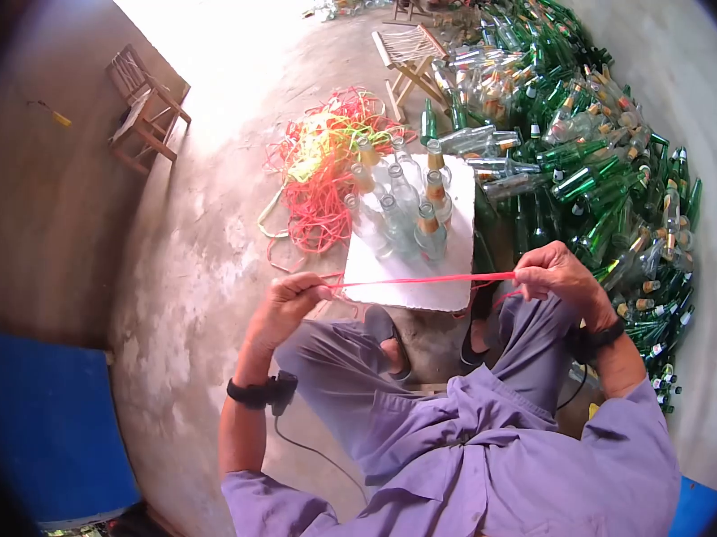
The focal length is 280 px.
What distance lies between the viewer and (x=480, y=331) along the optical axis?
0.722 metres

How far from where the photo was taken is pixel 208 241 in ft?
3.848

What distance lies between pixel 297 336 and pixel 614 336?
0.494m

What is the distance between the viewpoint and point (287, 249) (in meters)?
1.054

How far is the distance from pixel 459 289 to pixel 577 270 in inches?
13.88

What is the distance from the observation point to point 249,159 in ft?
4.156

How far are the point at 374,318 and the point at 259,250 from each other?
0.538 metres

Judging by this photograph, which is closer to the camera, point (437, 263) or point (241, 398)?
point (241, 398)

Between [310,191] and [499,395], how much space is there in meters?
0.917

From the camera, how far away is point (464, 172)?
0.707m

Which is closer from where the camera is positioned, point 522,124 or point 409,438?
point 409,438

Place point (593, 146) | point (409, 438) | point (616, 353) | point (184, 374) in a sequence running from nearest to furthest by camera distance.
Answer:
point (616, 353)
point (409, 438)
point (593, 146)
point (184, 374)

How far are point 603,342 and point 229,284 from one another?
3.931 feet

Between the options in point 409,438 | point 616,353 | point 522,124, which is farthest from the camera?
point 522,124

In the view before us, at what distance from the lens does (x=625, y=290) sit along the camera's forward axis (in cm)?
60.0

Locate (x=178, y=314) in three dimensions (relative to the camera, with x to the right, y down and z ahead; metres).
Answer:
(-0.892, 0.227, 1.142)

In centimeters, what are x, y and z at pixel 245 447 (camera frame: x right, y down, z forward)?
(-16.3, 25.1, 30.6)

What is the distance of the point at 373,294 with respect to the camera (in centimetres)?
69.5

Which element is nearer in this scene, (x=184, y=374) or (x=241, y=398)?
(x=241, y=398)

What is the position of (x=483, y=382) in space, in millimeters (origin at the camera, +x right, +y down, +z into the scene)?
(245, 226, 474)

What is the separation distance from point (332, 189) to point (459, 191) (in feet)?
1.591

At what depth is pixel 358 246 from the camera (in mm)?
740

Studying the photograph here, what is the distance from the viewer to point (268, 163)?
3.715 feet
